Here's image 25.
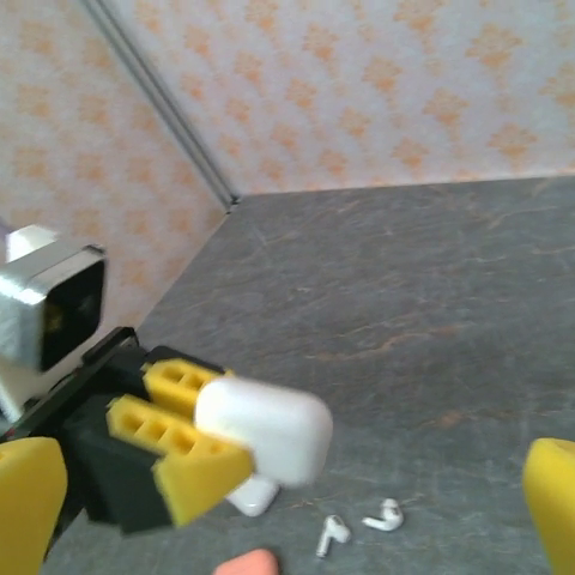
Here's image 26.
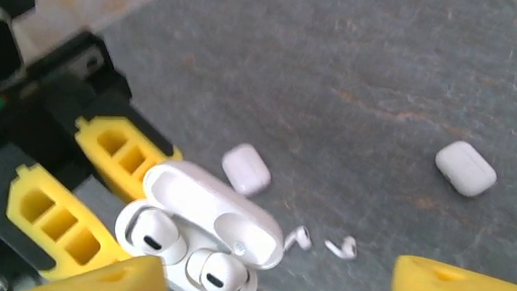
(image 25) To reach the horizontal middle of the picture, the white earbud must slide left.
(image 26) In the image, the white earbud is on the right.
